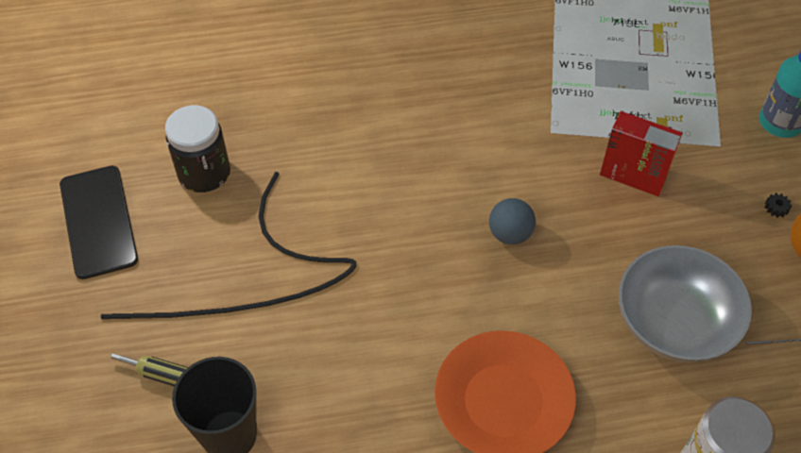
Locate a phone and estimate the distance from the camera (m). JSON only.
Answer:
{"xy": [97, 222], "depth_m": 1.208}

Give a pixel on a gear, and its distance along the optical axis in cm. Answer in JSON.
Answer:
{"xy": [781, 207], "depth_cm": 121.3}

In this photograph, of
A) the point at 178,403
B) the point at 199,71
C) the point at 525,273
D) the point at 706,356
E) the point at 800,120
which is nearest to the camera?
the point at 178,403

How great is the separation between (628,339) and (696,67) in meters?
0.42

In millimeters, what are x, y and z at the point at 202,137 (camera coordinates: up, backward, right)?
(101, -1166, -224)

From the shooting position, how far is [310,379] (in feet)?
3.62

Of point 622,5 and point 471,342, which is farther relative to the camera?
point 622,5

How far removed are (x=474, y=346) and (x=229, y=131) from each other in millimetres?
429

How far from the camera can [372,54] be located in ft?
4.48

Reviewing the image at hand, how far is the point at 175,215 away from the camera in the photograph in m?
1.22

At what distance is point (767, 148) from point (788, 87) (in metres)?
0.09

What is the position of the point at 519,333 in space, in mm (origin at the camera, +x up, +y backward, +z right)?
(-116, -1110, 128)

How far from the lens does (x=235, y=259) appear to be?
118.9 cm

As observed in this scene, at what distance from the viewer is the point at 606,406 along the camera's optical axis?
1086mm

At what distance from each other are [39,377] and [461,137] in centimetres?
56.8

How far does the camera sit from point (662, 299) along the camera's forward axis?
1.15 metres

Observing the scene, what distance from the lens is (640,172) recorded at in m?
1.21

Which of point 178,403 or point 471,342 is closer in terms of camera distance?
point 178,403

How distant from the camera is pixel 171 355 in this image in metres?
1.12
